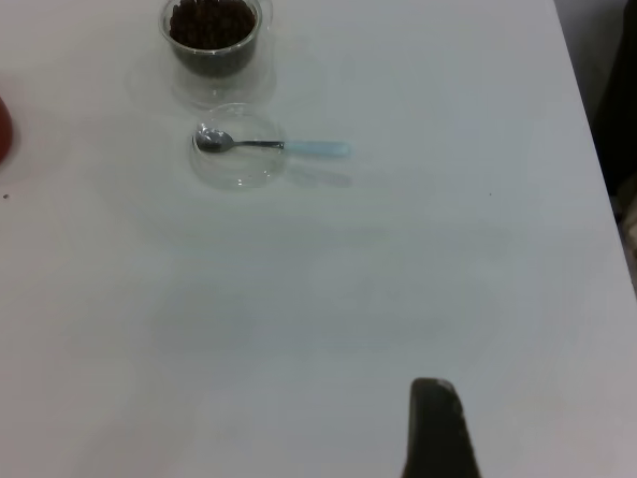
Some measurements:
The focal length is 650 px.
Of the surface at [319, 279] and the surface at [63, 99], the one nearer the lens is the surface at [319, 279].
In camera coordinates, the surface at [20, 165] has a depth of 22 inches.
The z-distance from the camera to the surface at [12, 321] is 19 inches.
